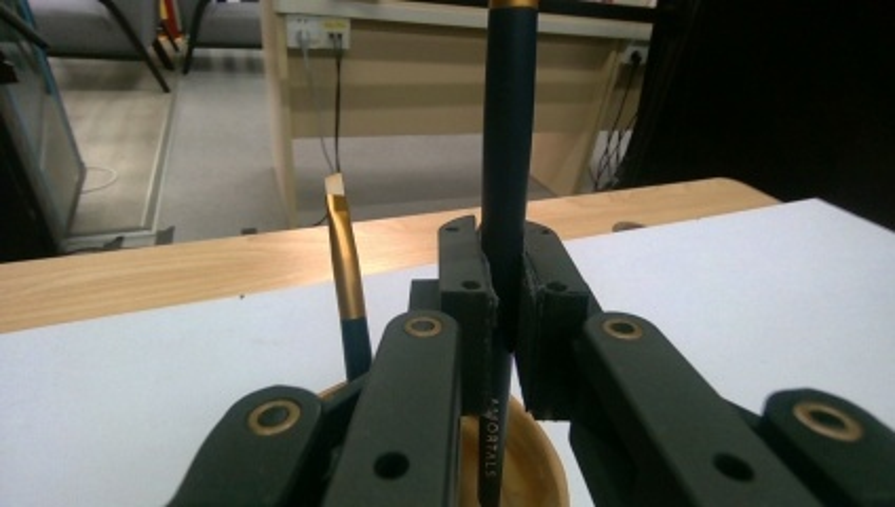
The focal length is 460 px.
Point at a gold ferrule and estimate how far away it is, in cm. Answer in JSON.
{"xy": [343, 250], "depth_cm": 12.7}
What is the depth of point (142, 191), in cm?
176.2
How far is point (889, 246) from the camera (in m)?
0.424
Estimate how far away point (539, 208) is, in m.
0.459
